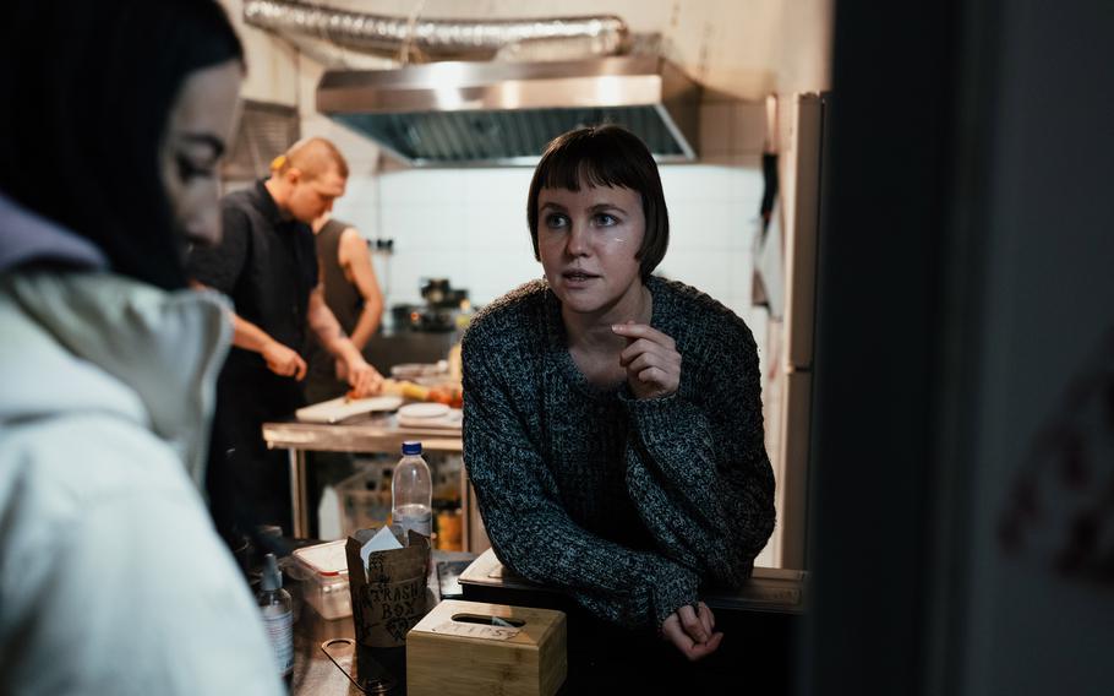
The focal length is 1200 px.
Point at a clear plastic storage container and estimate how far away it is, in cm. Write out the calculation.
Pixel: (326, 578)
Edges: (316, 545), (336, 618)
Span in the image = √((336 − 316)² + (618 − 545)²) = 76 px
True span ≈ 10.0 cm
Depth = focal length × true span ÷ span in the image = 1200 × 10.0 ÷ 76 = 157.9 cm
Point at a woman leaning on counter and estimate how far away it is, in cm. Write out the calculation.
Pixel: (617, 408)
Edges: (569, 132), (691, 658)
Span in the image = √((691 − 569)² + (658 − 132)²) = 540 px
True span ≈ 75.1 cm
Depth = focal length × true span ÷ span in the image = 1200 × 75.1 ÷ 540 = 166.9 cm
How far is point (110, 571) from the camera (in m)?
0.864
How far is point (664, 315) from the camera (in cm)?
173.0
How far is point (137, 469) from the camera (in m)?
0.882
